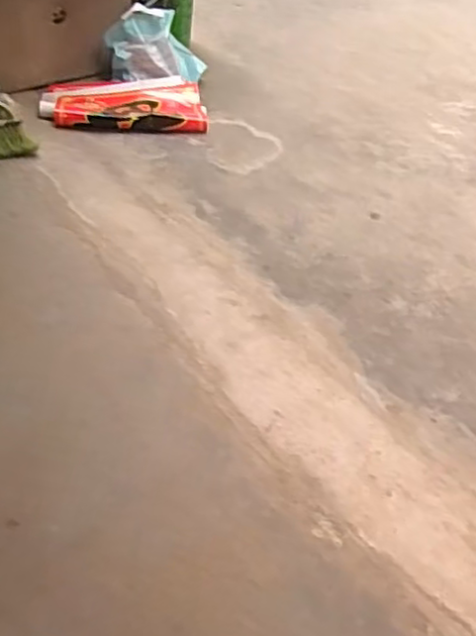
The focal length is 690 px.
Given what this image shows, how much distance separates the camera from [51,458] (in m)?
1.16

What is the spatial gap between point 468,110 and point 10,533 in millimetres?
1897

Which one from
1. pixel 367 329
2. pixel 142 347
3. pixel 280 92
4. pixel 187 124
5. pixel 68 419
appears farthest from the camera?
pixel 280 92

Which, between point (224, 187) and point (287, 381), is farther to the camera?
point (224, 187)

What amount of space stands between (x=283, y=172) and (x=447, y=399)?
789 millimetres

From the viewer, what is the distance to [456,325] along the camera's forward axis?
4.887ft

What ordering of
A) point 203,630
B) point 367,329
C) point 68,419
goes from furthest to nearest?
point 367,329, point 68,419, point 203,630

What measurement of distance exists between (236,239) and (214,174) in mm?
285

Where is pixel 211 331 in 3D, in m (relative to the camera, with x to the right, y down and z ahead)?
(-0.055, 0.025, 1.411)

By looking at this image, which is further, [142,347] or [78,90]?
[78,90]

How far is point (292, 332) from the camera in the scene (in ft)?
4.76

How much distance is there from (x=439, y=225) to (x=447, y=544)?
88.5cm

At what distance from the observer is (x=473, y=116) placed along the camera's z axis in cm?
221.4

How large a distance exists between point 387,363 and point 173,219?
63.5 cm

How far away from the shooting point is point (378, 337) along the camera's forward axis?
1.47m

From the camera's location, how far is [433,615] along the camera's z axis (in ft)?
3.40

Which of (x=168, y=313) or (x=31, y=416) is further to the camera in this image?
(x=168, y=313)

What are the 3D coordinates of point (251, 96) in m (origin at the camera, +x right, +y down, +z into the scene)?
(0.046, -0.716, 2.182)

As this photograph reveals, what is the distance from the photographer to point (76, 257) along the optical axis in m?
1.55

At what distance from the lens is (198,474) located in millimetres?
1162

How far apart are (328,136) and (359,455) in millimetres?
1104

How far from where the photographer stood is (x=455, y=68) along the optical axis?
2.45 m

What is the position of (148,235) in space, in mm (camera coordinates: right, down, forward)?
(-215, -199, 1646)
